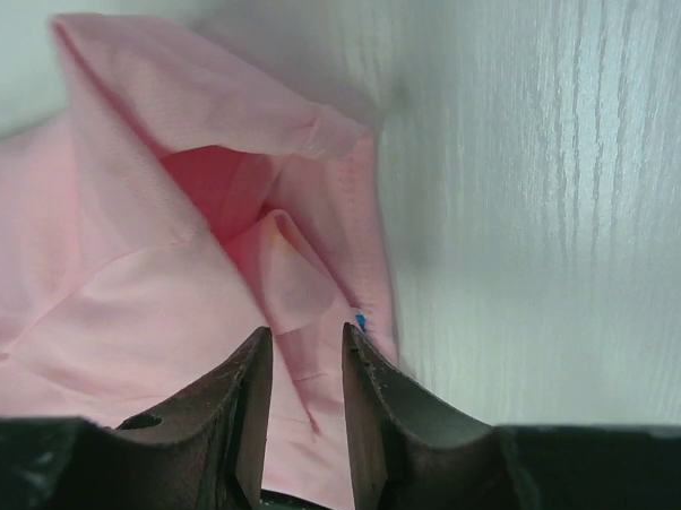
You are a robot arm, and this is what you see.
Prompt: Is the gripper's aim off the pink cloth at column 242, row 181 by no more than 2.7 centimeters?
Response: No.

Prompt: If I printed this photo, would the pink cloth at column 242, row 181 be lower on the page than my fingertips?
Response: No.

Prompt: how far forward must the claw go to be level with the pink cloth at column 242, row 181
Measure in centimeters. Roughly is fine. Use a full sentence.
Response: In the gripper's forward direction, the gap from the tips to the pink cloth at column 242, row 181 measures 4 centimeters.

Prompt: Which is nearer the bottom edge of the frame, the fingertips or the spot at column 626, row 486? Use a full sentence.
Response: The spot at column 626, row 486 is closer to the bottom edge than the fingertips.

